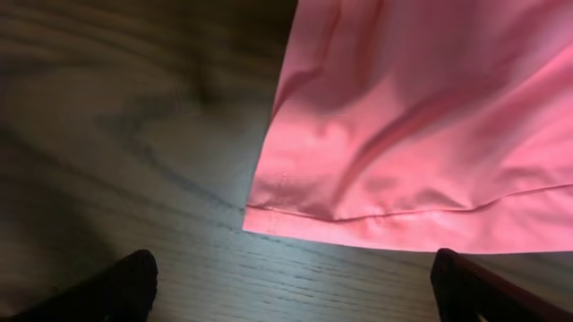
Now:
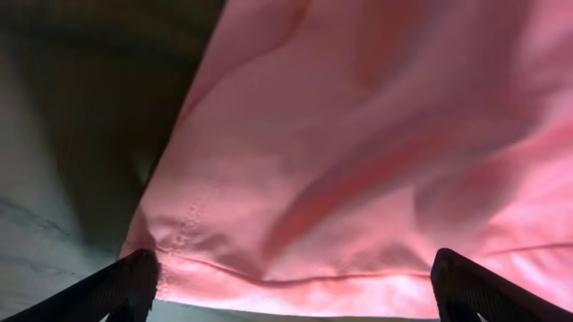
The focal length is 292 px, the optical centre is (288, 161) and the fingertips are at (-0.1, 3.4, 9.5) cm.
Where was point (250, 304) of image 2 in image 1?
[327, 238]
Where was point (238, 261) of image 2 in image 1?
[315, 209]
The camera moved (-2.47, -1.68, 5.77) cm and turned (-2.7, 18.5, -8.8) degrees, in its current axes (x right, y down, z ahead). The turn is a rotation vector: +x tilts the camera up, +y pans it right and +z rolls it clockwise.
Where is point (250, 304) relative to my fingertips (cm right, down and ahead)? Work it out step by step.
In image 1: (327, 238)
Lens distortion: small
Corrected for the turn = (327, 238) rotated by (2.7, -18.5, 8.8) degrees = (221, 222)
Parallax in y = 222 - 304 = -82 px
Pixels from centre = 222 - 161 = 61 px
Depth = (focal length * move down - pixels from centre * move ahead) / parallax = (292 * (-1.68) - 61 * 5.77) / (-82) = (-490.56 - 351.97) / (-82) = -842.53 / (-82) = 10.3 cm
Right of the camera = (x - centre x) * depth / focal length = (250 - 288) * 10.3 / 292 = -1.3 cm
Down from the camera = (y - centre y) * depth / focal length = (304 - 161) * 10.3 / 292 = 5.0 cm
Offset = (right, down, depth) - fingertips = (-1.3, 5.0, 10.3) - (-0.1, 3.4, 9.5) = (-1.2, 1.6, 0.8) cm
If I closed now, would that point be between the fingertips? no
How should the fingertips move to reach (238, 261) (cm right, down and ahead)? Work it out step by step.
In image 1: (315, 209)
Lens distortion: small
Corrected for the turn = (315, 209) rotated by (2.7, -18.5, 8.8) degrees = (213, 192)
Parallax in y = 192 - 261 = -69 px
Pixels from centre = 192 - 161 = 31 px
Depth = (focal length * move down - pixels from centre * move ahead) / parallax = (292 * (-1.68) - 31 * 5.77) / (-69) = (-490.56 - 178.87) / (-69) = -669.43 / (-69) = 9.7 cm
Right of the camera = (x - centre x) * depth / focal length = (238 - 288) * 9.7 / 292 = -1.7 cm
Down from the camera = (y - centre y) * depth / focal length = (261 - 161) * 9.7 / 292 = 3.3 cm
Offset = (right, down, depth) - fingertips = (-1.7, 3.3, 9.7) - (-0.1, 3.4, 9.5) = (-1.6, -0.1, 0.2) cm
If I closed now, would that point be between the fingertips? yes
